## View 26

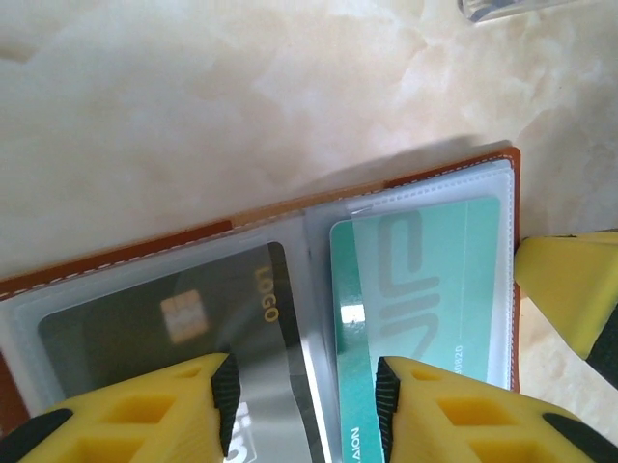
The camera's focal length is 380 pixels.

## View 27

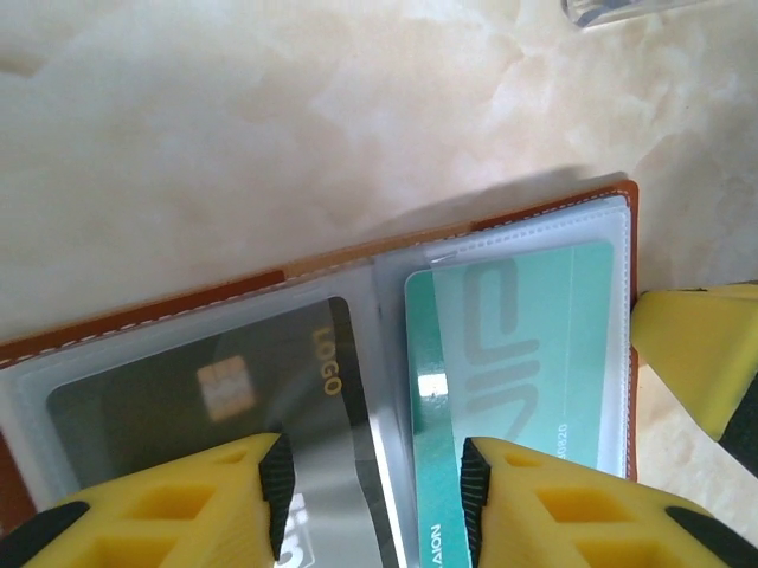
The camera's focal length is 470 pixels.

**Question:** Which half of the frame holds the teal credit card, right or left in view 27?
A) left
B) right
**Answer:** B

